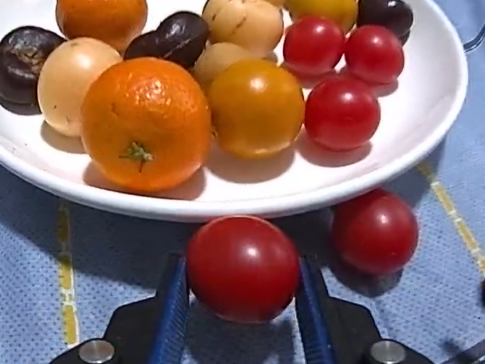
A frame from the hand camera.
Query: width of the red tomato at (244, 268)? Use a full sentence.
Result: The estimated width of the red tomato at (244, 268) is 2.9 centimeters.
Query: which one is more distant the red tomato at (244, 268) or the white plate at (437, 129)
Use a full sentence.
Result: Of the red tomato at (244, 268) and the white plate at (437, 129), the one farther from the camera is the white plate.
